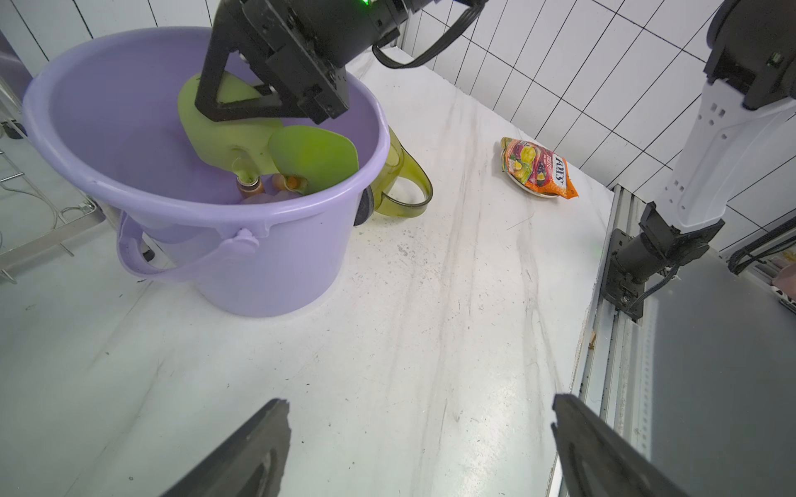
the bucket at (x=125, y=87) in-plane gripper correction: 19.4 centimetres to the left / 9.5 centimetres up
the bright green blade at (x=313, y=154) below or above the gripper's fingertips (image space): above
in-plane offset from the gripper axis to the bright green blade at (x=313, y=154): 6.8 centimetres to the left / 5.6 centimetres up
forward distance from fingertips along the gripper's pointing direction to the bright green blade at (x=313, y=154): 14.2 centimetres
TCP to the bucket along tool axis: 15.4 centimetres
